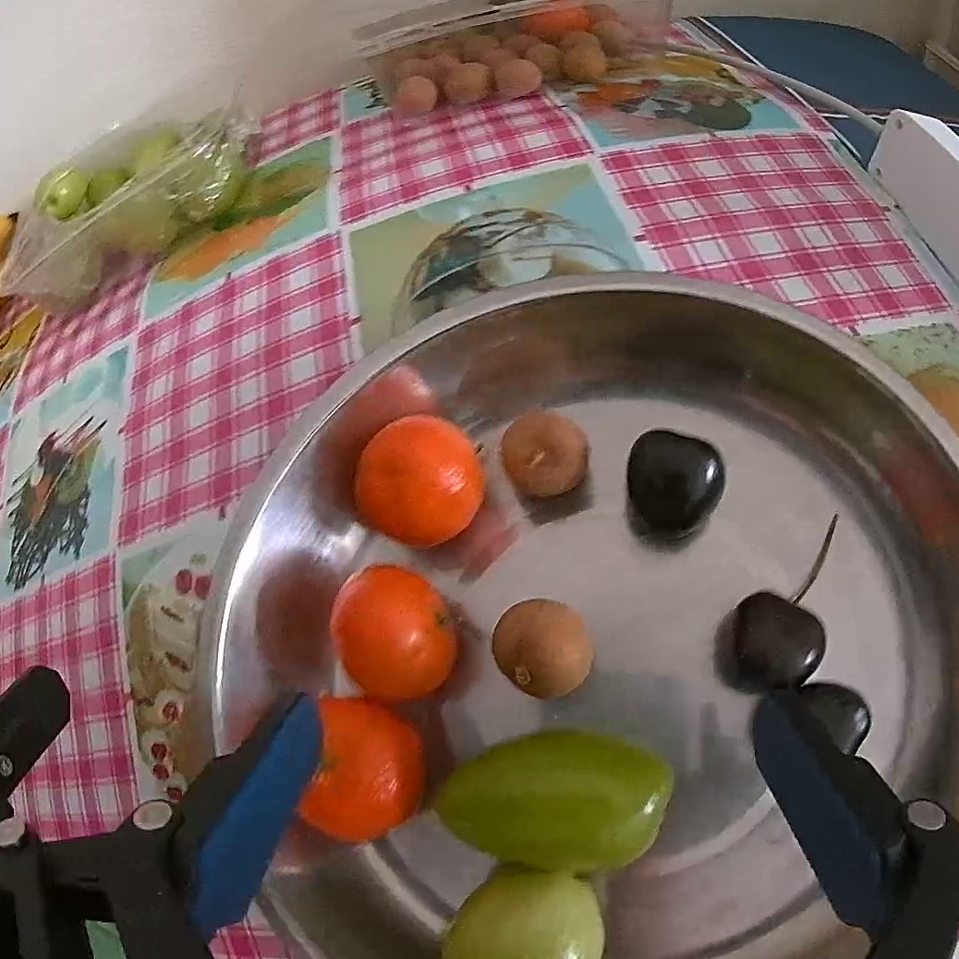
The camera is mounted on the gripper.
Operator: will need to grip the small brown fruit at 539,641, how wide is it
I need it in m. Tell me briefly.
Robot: Looks like 0.024 m.
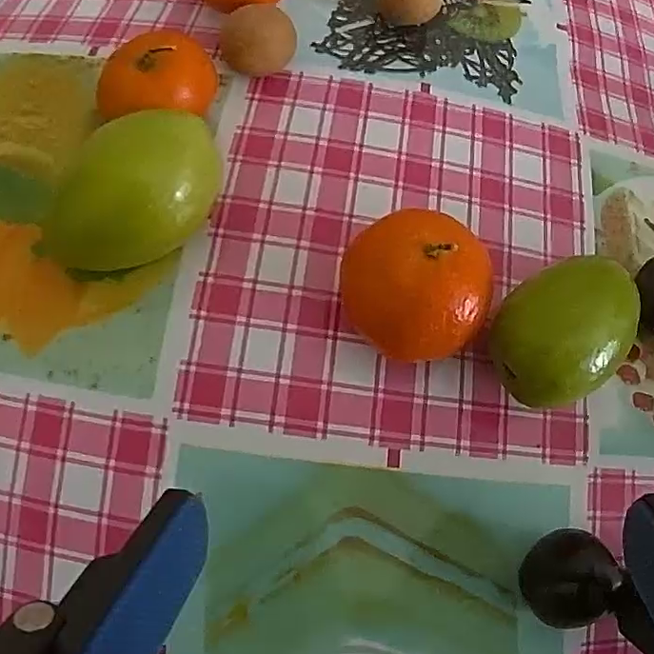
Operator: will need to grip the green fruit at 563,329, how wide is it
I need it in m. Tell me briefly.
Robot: Looks like 0.034 m.
